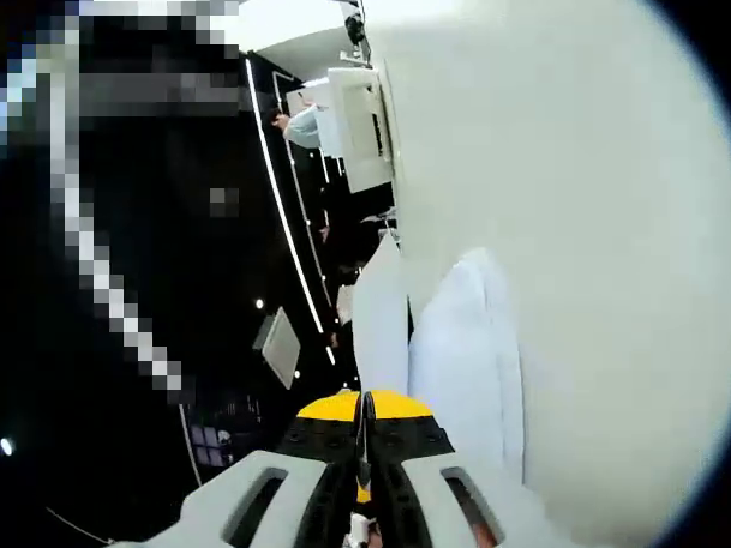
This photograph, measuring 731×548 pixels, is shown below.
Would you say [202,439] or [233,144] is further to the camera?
[233,144]

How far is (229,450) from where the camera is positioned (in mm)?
625

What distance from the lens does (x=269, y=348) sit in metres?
3.022

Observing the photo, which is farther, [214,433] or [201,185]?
[201,185]

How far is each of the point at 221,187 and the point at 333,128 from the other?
2708mm

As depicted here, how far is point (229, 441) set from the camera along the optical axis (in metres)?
0.636

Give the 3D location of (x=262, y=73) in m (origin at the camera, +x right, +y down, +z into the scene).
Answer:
(-2.037, -4.017, 3.547)

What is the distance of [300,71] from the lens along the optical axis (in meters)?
4.419

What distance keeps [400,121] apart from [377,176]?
1.400ft

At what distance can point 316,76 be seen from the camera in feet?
16.316

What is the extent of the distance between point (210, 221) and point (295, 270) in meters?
2.041

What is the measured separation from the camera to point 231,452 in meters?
0.623

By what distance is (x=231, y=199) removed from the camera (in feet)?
10.033

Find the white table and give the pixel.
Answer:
(579, 167)

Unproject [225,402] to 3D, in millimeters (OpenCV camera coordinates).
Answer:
(-477, 435, 684)

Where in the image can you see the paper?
[468, 359]

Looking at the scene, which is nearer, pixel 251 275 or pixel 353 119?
pixel 353 119

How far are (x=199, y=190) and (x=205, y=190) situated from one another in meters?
0.104

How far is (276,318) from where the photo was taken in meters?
3.331
